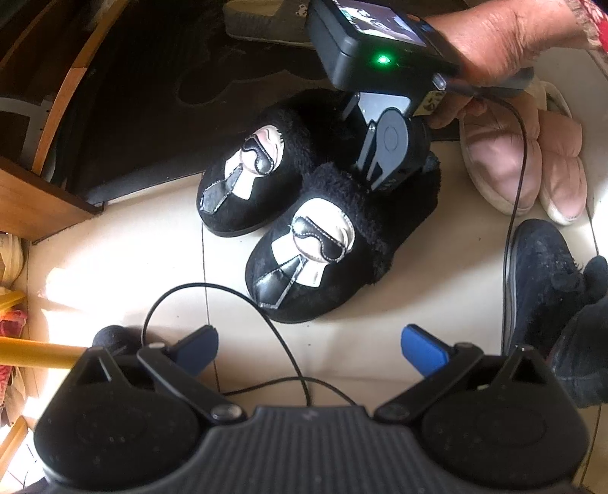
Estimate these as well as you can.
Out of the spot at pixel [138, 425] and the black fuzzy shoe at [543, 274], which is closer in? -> the spot at pixel [138, 425]
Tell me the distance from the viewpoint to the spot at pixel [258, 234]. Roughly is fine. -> about 327 mm
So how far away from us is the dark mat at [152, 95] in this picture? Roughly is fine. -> about 382 mm
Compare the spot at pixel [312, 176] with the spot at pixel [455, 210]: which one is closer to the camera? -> the spot at pixel [312, 176]
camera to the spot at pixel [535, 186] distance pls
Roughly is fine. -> about 268 mm
